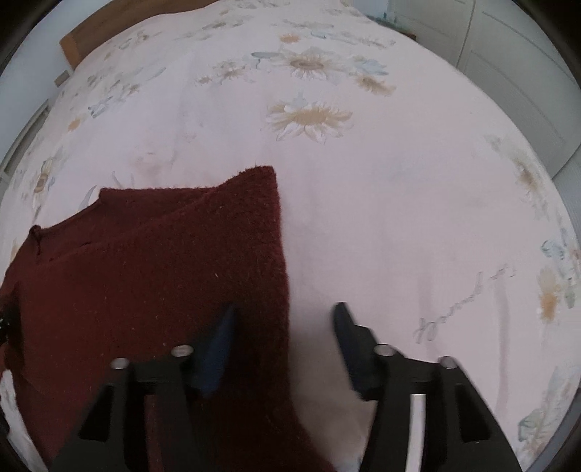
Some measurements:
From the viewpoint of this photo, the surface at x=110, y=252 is fifteen centimetres away.
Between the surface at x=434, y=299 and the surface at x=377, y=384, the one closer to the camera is the surface at x=377, y=384.
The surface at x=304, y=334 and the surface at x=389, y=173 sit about fourteen centimetres from each other.
